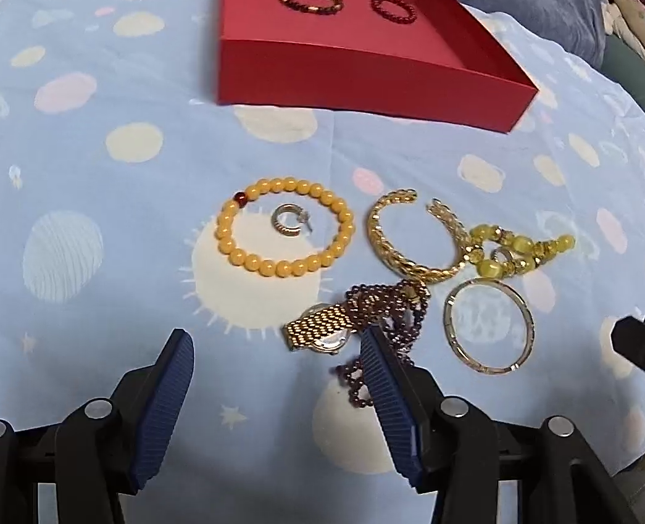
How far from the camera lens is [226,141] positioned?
20.5cm

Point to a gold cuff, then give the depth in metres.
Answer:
(416, 236), 0.205 metres

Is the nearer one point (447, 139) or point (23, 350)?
point (23, 350)

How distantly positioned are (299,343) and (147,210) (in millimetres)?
98

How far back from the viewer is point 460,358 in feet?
0.58

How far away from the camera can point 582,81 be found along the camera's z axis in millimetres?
439

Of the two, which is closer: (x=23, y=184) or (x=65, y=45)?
(x=23, y=184)

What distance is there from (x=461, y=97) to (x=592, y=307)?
17.5 centimetres

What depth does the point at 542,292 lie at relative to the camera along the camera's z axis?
210mm

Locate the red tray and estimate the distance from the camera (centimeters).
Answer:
[373, 81], 22.0 centimeters

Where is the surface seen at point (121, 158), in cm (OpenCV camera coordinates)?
(-11.0, -5.6, 18.2)

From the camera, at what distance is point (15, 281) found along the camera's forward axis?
13.6 centimetres

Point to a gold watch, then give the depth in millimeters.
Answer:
(318, 331), 162 millimeters

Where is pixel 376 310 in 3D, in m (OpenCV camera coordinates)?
(0.025, 0.022, 0.170)

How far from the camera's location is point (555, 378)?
0.605 ft

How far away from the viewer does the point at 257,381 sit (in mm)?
149

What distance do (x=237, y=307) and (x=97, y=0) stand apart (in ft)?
1.14

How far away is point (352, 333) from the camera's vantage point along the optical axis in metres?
0.17

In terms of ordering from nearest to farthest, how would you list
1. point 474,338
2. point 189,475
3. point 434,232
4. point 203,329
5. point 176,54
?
point 189,475
point 203,329
point 474,338
point 434,232
point 176,54

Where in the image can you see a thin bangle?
(489,326)

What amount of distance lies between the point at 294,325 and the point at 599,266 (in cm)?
24.2

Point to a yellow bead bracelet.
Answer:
(282,269)
